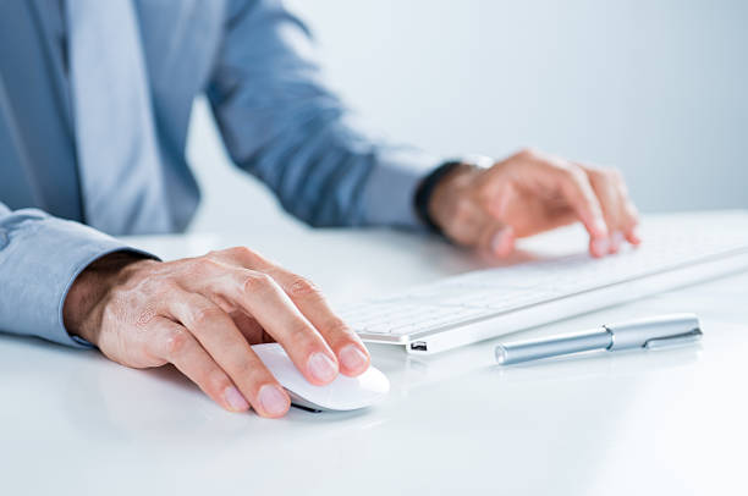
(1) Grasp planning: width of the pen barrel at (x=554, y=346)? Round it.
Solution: about 1cm
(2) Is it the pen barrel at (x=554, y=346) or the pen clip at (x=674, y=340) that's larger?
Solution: the pen barrel
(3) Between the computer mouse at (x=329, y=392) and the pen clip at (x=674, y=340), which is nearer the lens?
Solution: the computer mouse
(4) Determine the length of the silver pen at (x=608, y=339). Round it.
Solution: about 13cm
